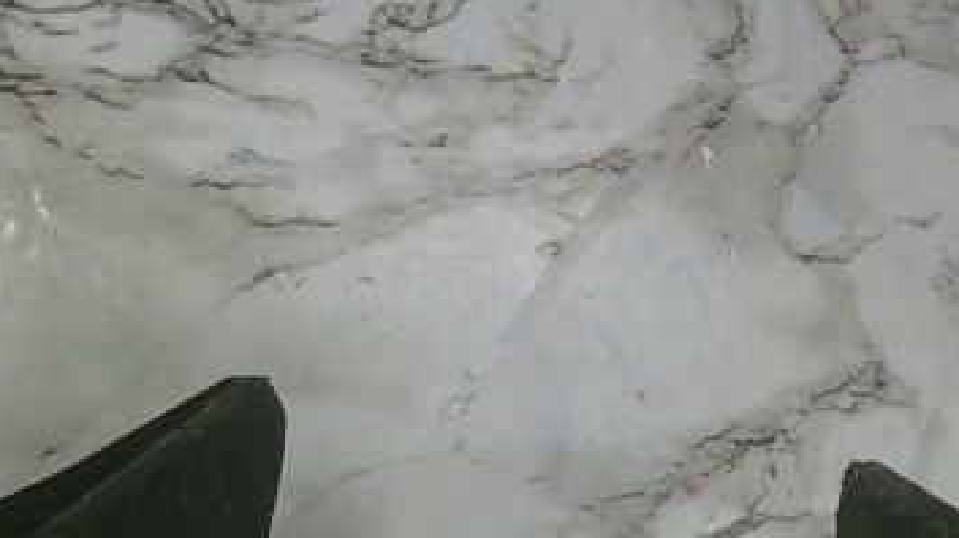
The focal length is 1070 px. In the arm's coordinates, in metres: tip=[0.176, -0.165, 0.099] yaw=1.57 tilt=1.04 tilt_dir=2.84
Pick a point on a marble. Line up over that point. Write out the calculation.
Marble: at (672, 104)
Where the gripper would land: (370, 478)
Offset right in the image ~ 0.075 m
Offset up in the image ~ 0.093 m
Image right, in the arm's axes = (cos(yaw), sin(yaw)) = (cos(1.57), sin(1.57)) = (0.001, 1.000)
Image up, in the arm's axes = (-sin(yaw), cos(yaw)) = (-1.000, 0.001)
Move = offset right * image right + offset up * image up = 0.075 * (0.001, 1.000) + 0.093 * (-1.000, 0.001) = (-0.093, 0.075) m
New position = tip + move = (0.176, -0.165) + (-0.093, 0.075) = (0.083, -0.090) m
Distance to move = sqrt((-0.093)**2 + 0.075**2) = 0.119 m
Lined up before the move (within 0.02 m)? 0.119 >= 0.02, so no
